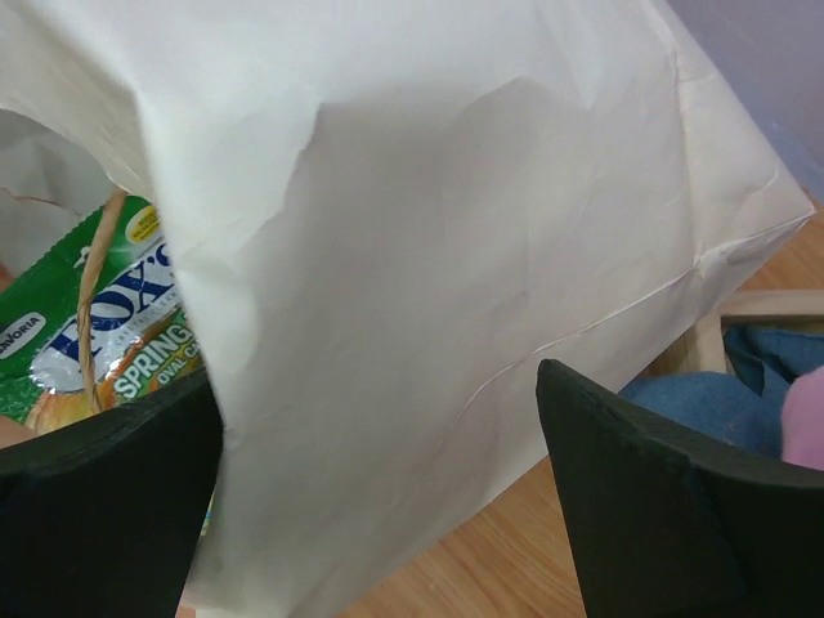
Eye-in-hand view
### How far is the bag at (419, 200) displaced sideways from the gripper fingers, in metres?
right: 0.010 metres

### How far away from the viewer does the bag at (419, 200) sit, in metres?
0.145 metres

